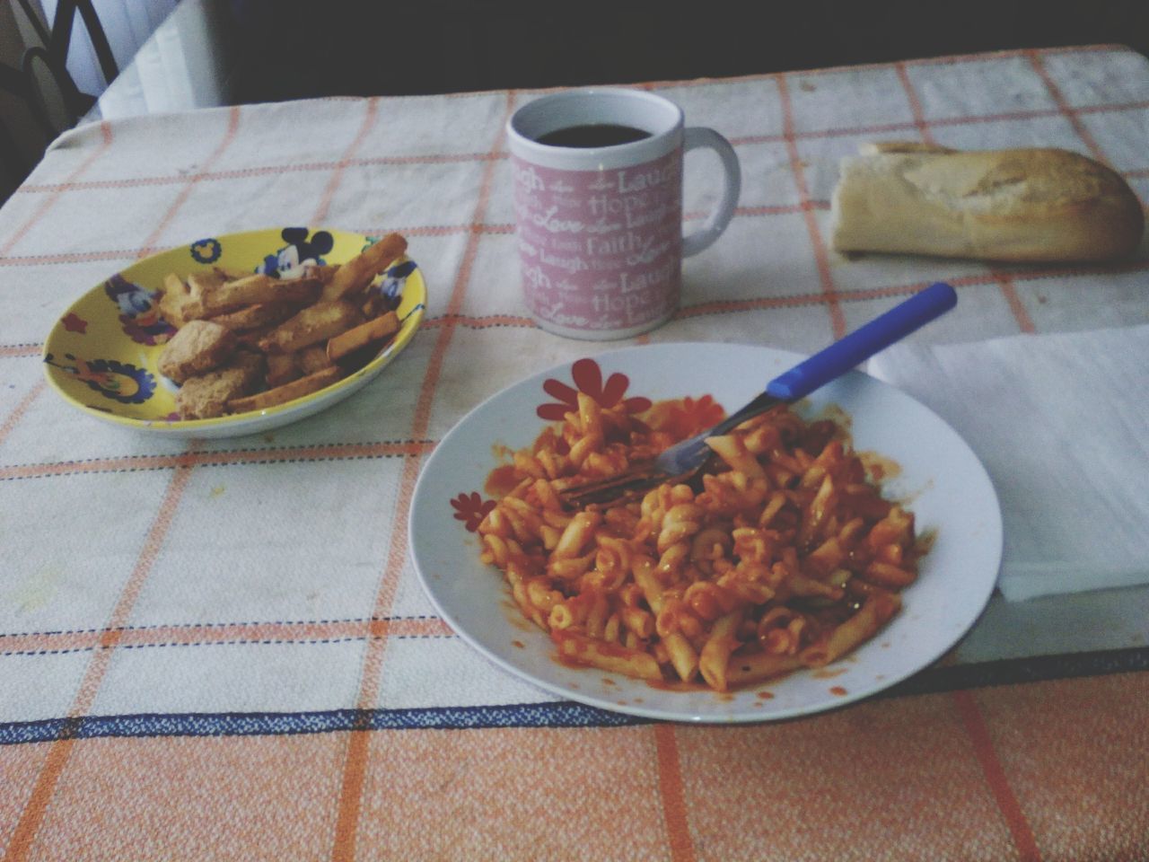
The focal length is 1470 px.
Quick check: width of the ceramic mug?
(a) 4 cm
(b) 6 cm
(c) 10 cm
c
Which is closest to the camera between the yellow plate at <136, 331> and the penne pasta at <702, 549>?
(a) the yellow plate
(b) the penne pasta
b
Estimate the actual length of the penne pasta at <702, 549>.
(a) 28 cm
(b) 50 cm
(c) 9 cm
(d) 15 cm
d
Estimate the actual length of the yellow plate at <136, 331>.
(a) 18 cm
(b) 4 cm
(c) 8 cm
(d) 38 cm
a
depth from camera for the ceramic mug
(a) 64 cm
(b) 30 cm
a
